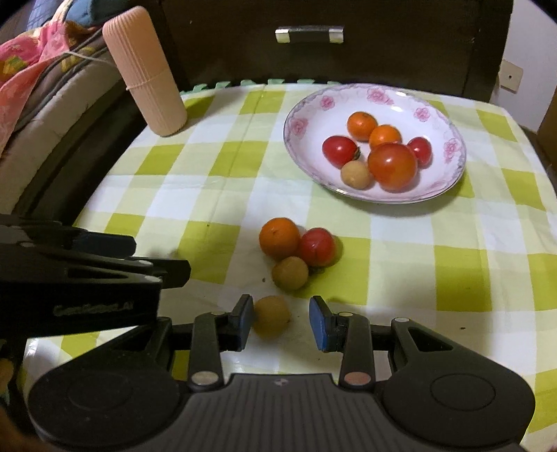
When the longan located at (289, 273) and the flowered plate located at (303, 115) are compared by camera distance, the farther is the flowered plate.
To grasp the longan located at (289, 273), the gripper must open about 0.027 m.
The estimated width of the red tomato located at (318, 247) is 0.029 m.
